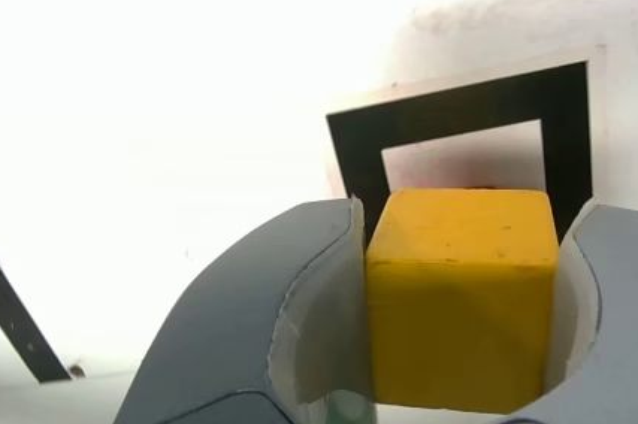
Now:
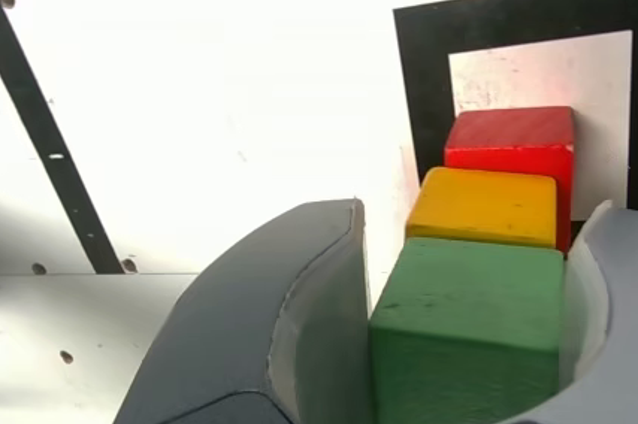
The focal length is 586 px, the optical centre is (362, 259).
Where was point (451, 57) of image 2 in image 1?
[384, 152]
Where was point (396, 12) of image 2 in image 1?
[329, 117]
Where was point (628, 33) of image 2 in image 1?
[537, 122]
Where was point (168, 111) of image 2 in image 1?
[107, 221]
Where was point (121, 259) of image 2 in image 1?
[67, 365]
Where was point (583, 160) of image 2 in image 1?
hidden
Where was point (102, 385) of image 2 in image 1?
out of view
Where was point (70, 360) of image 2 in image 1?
out of view
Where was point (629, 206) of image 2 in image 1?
hidden
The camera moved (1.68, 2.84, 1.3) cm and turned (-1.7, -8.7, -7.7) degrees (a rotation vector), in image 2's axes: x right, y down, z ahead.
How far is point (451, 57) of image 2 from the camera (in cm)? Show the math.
Match in image 1: (384, 152)
Lens distortion: small
Corrected for the turn = (384, 152) rotated by (1.7, 8.7, 7.7) degrees = (490, 142)
Shift in y = 142 - 57 = 85 px
Pixels from centre = 142 - 259 = -117 px
Depth = (focal length * move down - pixels from centre * move ahead) / shift = (586 * 2.84 - (-117) * 1.3) / 85 = (1664.24 - (-152.1)) / 85 = 1816.34 / 85 = 21.4 cm
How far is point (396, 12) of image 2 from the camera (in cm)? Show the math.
Match in image 1: (329, 117)
Lens distortion: small
Corrected for the turn = (329, 117) rotated by (1.7, 8.7, 7.7) degrees = (439, 100)
Shift in y = 100 - 12 = 88 px
Pixels from centre = 100 - 259 = -159 px
Depth = (focal length * move down - pixels from centre * move ahead) / shift = (586 * 2.84 - (-159) * 1.3) / 88 = (1664.24 - (-206.7)) / 88 = 1870.94 / 88 = 21.3 cm
